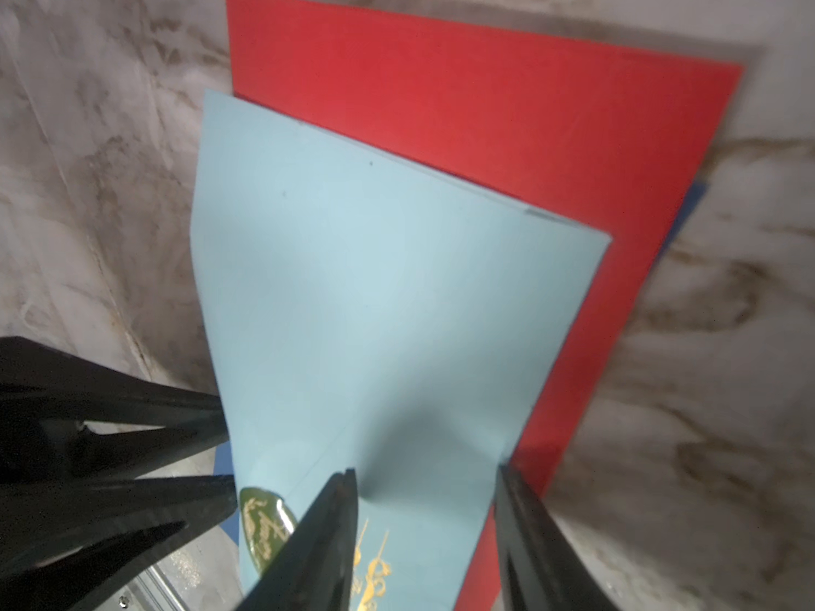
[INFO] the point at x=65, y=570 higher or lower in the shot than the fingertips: lower
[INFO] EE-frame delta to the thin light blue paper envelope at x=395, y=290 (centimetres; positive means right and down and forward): -0.8, -4.4, 2.0
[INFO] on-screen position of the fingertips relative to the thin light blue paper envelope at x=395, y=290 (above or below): below
